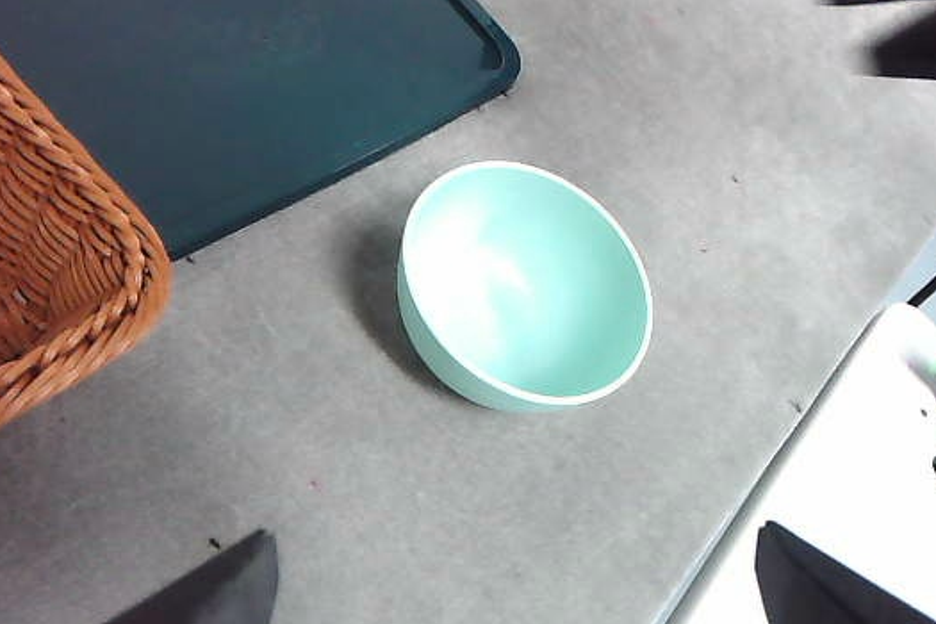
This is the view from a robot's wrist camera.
Q: the bowl broader than 11 inches
(yes/no)
A: No.
Q: Give the depth of the bowl relative to the camera. [inches] Round it.
A: Roughly 17 inches.
